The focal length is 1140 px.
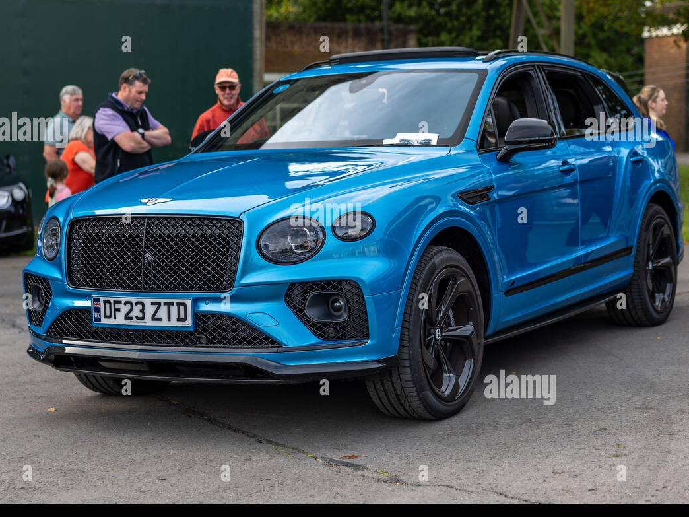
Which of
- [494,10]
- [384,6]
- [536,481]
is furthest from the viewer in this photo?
[494,10]

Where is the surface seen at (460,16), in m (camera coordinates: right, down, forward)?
(4.57, -9.53, 45.08)

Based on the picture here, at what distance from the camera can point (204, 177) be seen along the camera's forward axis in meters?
5.56

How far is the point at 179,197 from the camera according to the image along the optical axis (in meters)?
5.24

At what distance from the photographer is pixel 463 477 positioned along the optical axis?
15.2 ft

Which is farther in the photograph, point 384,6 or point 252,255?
point 384,6

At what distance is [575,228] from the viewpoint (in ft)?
22.6

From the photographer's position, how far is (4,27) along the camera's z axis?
17.6m

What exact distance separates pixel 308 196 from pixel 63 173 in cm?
581

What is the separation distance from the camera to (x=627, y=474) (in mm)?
4591

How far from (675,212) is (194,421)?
4.33 metres

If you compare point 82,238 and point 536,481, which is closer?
point 536,481

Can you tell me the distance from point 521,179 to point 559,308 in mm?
944

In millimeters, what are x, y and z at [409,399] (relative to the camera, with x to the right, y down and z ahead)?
(302, 654, 5325)

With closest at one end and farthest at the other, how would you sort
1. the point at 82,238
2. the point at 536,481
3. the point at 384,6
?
the point at 536,481 → the point at 82,238 → the point at 384,6

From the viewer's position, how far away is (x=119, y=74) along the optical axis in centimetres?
1832

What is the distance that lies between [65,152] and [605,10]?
21.8 m

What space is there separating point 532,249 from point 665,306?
226cm

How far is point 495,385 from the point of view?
6.42m

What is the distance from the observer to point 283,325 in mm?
4933

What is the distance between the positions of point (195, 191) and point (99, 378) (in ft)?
4.82

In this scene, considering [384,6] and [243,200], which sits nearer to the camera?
[243,200]

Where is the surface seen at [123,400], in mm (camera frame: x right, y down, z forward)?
(-1216, 782, 6282)
